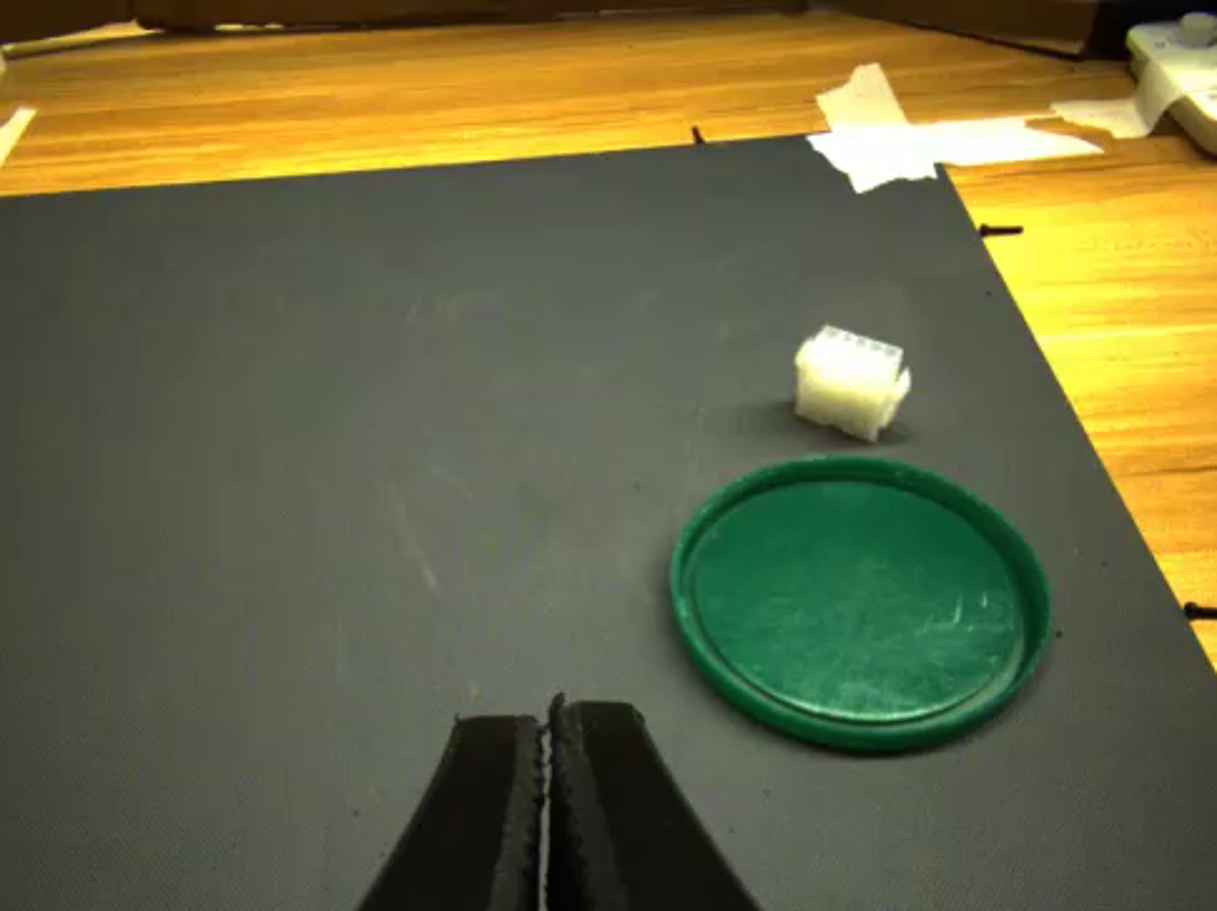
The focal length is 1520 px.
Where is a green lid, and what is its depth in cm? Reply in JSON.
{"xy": [861, 598], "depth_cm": 33.4}
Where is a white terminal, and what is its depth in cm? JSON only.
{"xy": [849, 382], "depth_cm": 36.9}
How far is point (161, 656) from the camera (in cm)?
34.6
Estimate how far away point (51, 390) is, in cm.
41.9
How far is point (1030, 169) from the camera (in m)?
0.463
